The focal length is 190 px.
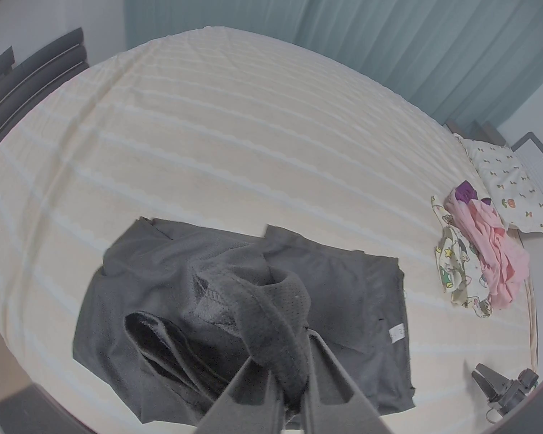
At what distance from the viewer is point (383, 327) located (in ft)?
0.61

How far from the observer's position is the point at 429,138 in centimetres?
58.1

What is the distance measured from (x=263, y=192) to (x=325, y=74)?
0.66m

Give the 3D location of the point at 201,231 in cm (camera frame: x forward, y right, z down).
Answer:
(18.8, -7.2, 1.4)

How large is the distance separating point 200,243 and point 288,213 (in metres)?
0.12

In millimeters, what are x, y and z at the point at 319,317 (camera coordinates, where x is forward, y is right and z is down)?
(168, 47, 101)

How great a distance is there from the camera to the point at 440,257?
26.3 centimetres

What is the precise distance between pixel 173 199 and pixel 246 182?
0.322ft

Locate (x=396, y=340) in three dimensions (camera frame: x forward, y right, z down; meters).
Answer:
(0.181, 0.165, 0.163)

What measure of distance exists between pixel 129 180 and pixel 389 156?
51.8cm

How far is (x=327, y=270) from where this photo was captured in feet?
0.67

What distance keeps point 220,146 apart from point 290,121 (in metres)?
0.16

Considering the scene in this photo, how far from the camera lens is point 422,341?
18.7 cm

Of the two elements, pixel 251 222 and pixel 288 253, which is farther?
pixel 251 222

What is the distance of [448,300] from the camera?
9.02 inches

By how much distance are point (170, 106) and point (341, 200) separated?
1.206 ft

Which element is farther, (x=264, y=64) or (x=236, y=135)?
(x=264, y=64)

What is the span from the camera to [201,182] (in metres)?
0.25

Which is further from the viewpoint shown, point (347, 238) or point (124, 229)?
point (347, 238)

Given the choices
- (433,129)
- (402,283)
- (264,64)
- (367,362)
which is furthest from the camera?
(433,129)

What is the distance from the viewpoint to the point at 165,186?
235 mm

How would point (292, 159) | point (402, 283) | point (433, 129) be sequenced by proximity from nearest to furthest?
point (402, 283) → point (292, 159) → point (433, 129)

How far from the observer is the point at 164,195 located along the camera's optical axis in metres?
0.23
